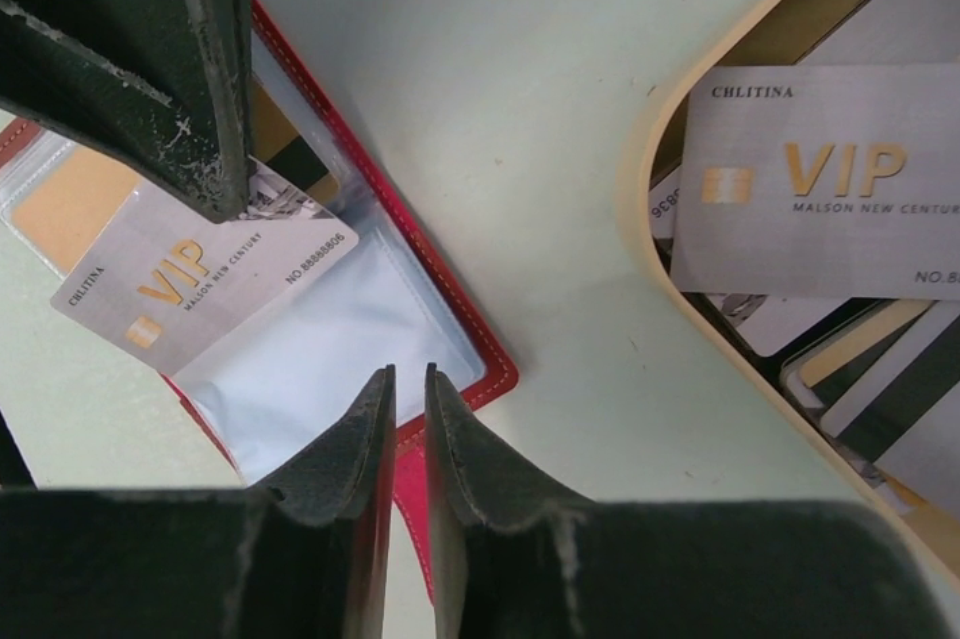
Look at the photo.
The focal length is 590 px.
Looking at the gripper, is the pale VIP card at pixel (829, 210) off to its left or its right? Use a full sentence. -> Horizontally, the pale VIP card at pixel (829, 210) is offset from the gripper to the right.
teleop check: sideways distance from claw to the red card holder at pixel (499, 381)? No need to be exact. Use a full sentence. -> The left/right displacement of the red card holder at pixel (499, 381) relative to the tool tip is 3 cm to the right.
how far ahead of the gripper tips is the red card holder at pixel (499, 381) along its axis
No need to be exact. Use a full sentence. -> The gripper's remaining advance to be level with the red card holder at pixel (499, 381) is 2 cm.
